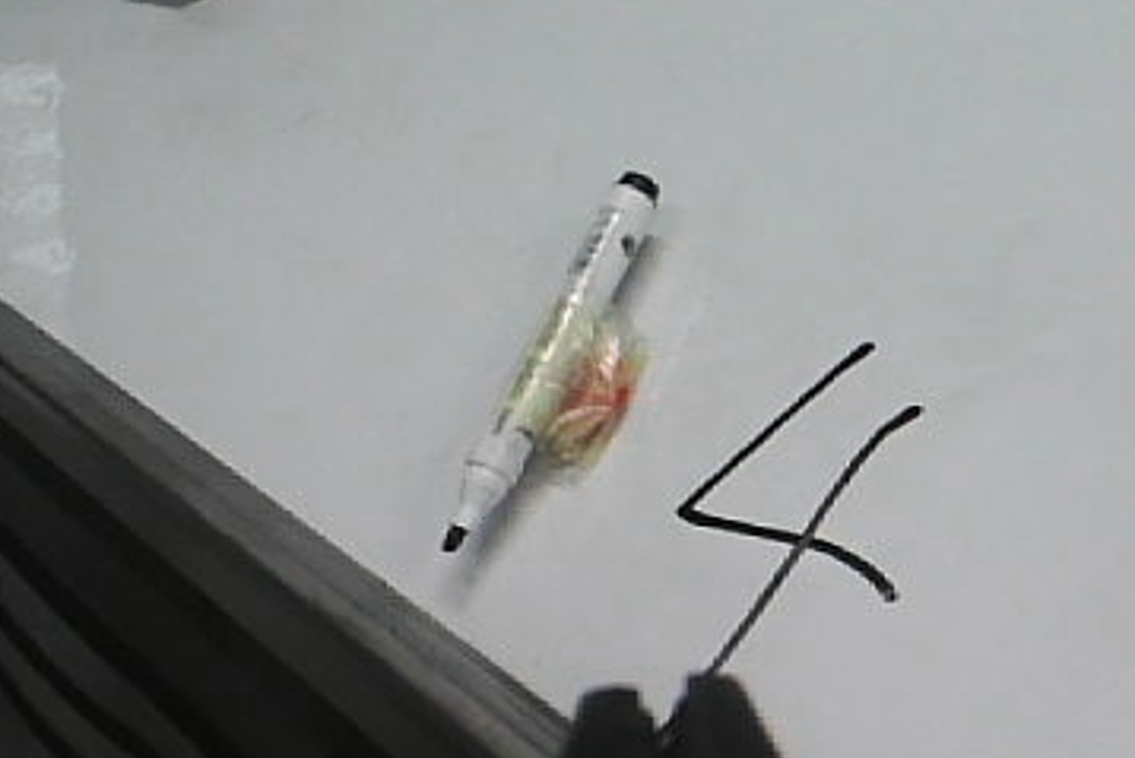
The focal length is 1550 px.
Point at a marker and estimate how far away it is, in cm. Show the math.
Position in the image: (616, 236)
Edge pixels: (451, 550), (648, 180)
Apparent size = √((648 − 451)² + (550 − 180)²) = 419 px
Real size ≈ 12.6 cm
Distance = focal length × real size / apparent size = 1550 × 12.6 / 419 = 46.6 cm
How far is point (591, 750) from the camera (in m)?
0.100
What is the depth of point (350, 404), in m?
0.509
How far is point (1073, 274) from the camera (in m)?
0.407
